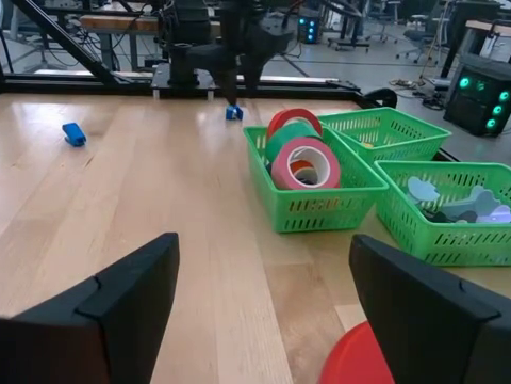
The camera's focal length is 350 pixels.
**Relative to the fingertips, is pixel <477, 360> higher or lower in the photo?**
Lower.

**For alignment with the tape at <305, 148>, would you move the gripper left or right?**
Right.

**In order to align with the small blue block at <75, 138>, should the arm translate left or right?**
Left.

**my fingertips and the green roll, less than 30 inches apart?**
Yes.

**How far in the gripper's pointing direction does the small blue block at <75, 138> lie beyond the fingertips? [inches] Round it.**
15 inches.

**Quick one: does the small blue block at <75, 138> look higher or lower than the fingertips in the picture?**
Higher.

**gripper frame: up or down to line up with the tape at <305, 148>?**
Down.

